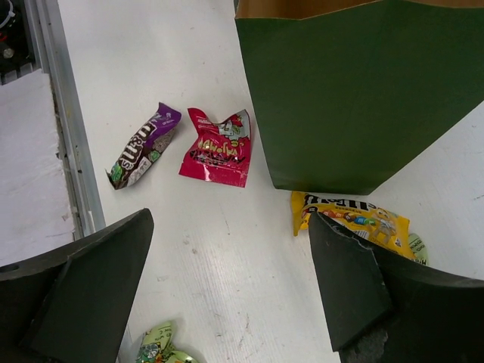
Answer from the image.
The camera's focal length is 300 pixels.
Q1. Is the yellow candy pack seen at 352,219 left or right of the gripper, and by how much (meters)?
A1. right: 0.12

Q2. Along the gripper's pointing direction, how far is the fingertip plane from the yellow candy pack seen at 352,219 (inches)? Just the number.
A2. 3

